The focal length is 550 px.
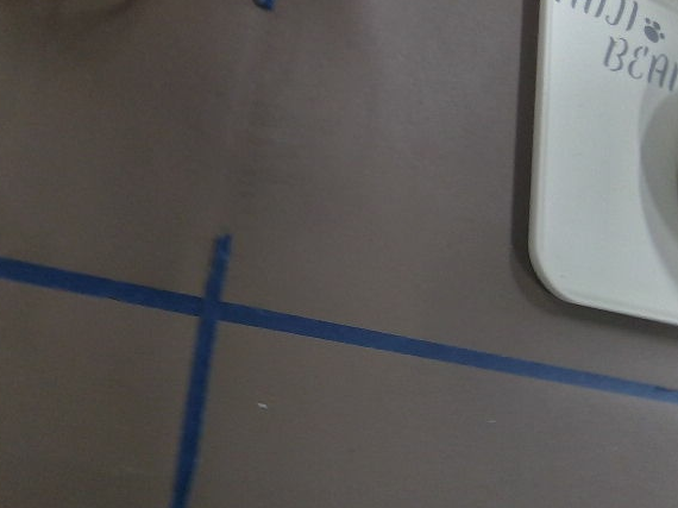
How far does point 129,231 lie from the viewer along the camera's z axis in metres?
0.271

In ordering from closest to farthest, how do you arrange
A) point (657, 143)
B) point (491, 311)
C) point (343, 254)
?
point (343, 254), point (491, 311), point (657, 143)

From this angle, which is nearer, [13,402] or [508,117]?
[13,402]

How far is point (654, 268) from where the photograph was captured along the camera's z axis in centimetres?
38.2

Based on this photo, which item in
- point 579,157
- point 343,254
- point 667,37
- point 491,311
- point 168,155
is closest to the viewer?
point 168,155

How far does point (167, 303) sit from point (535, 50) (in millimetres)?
295

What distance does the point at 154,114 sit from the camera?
0.937ft

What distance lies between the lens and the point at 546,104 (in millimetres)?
378

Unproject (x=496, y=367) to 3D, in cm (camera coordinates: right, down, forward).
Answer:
(9.2, 6.6, 32.7)

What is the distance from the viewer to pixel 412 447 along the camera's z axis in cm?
30.1

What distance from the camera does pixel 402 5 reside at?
0.351m

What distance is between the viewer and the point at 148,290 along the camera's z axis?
0.270m

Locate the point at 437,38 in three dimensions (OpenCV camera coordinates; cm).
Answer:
(6.3, -13.8, 35.5)

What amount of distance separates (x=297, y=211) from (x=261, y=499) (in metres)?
0.148

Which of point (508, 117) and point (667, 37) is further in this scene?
point (667, 37)

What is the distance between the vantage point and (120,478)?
0.251 m

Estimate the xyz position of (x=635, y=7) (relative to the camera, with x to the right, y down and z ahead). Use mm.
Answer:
(225, -187, 424)

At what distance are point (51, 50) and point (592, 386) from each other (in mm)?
361

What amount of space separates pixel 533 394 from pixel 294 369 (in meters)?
0.148

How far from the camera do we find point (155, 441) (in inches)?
10.18

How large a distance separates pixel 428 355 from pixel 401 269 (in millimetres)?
51

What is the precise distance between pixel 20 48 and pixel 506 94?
284mm

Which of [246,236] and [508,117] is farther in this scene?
[508,117]
